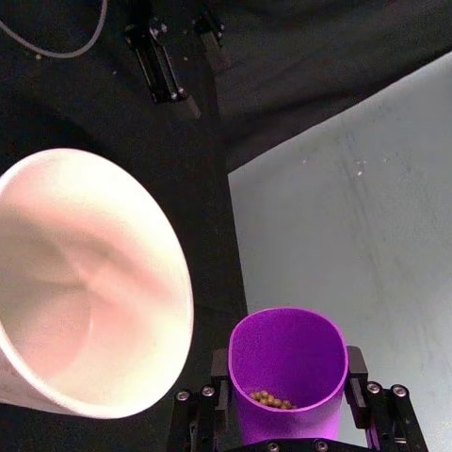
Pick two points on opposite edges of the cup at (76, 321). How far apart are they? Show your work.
Physical size ≈ 12.5 cm
Edge pixels: (76, 150), (76, 414)
Size in the image = 414 - 150 = 264 px
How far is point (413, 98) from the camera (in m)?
0.825
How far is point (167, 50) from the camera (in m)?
0.271
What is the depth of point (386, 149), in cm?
80.9
